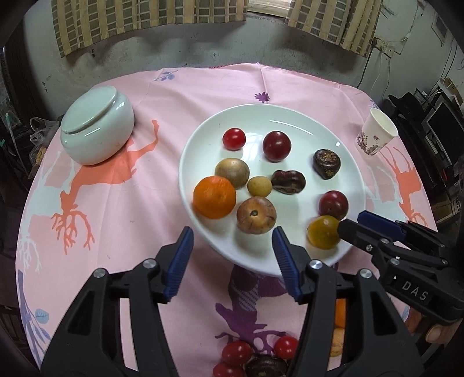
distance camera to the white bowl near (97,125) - 183 mm
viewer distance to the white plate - 178 mm
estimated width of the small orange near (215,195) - 44 mm
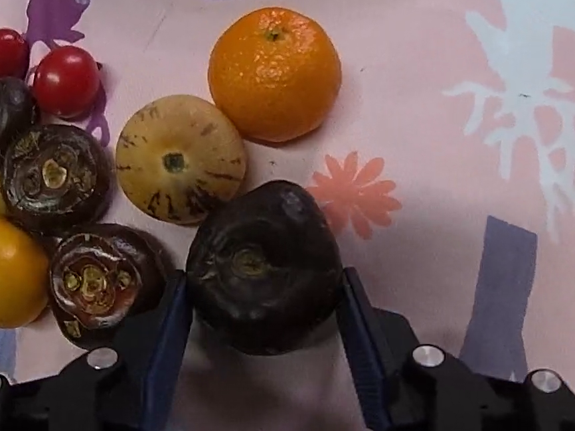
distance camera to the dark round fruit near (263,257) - 109 mm
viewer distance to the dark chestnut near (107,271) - 117 mm
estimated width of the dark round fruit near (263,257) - 44 mm
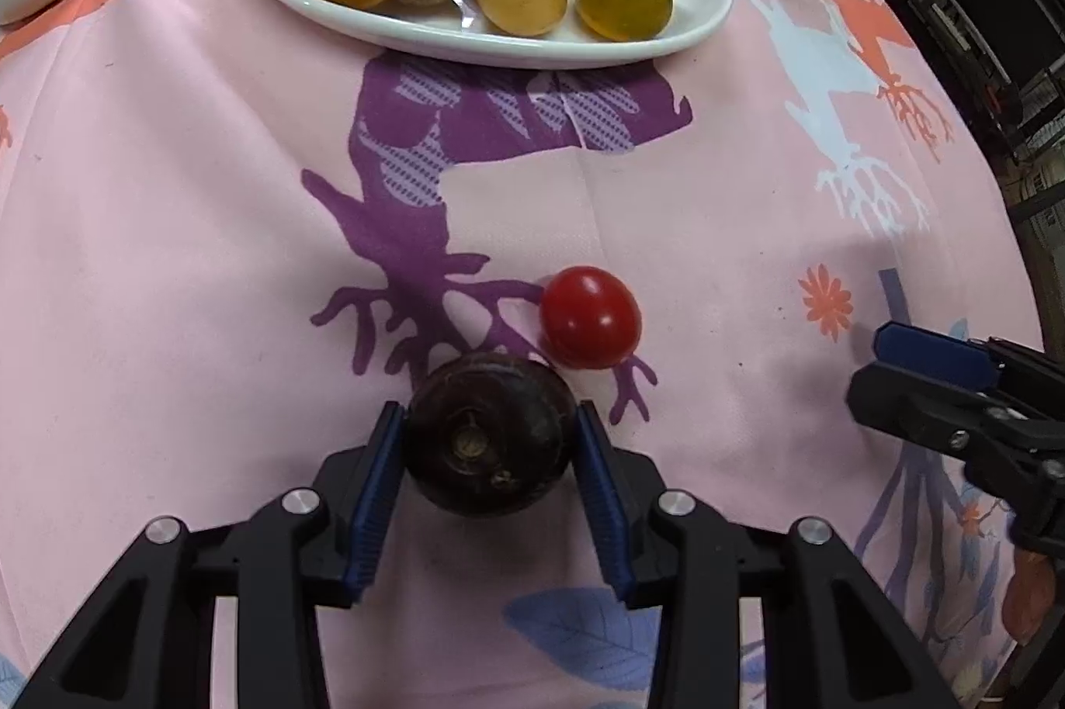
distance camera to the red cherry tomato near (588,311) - 125 mm
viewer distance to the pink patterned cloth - 135 mm
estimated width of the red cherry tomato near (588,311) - 29 mm
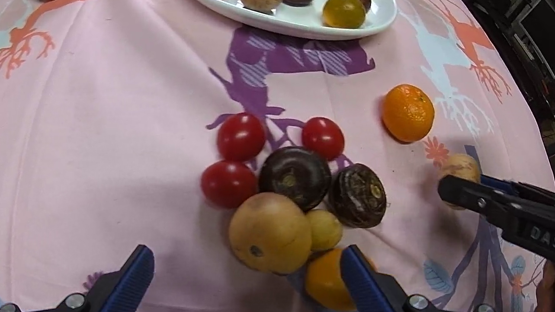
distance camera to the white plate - 178 mm
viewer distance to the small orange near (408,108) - 170 mm
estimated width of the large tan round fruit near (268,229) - 43 mm
